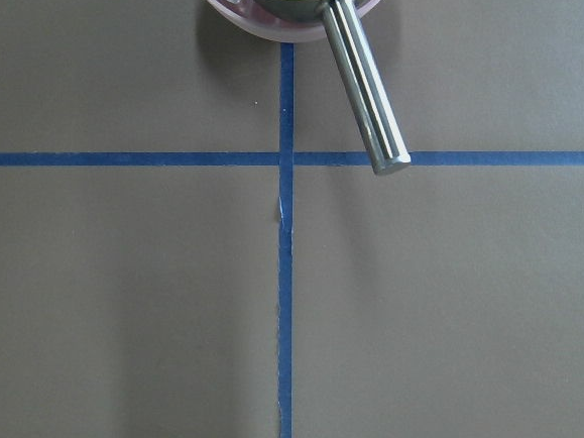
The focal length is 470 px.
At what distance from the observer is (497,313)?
339 mm

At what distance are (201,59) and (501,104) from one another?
0.728 ft

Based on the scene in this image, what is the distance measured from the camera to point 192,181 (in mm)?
341

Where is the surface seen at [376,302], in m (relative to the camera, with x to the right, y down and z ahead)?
(0.061, 0.060, 0.340)

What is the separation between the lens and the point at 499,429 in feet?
1.112

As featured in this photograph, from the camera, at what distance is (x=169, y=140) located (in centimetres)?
34.1

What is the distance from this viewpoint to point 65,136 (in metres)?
0.342

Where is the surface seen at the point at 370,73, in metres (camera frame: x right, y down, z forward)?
(0.039, -0.073, 0.233)

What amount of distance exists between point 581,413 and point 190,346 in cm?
28.5

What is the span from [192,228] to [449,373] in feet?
0.700

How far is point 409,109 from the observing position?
13.40 inches

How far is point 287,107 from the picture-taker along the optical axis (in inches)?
13.43

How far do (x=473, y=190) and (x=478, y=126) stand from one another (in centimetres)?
4.6

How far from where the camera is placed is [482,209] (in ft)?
1.115

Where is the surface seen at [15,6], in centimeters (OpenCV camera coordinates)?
(-20.8, -16.0, 34.3)

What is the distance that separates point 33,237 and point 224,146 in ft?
0.514

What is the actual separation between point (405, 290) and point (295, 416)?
0.398ft

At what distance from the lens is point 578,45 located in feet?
1.114
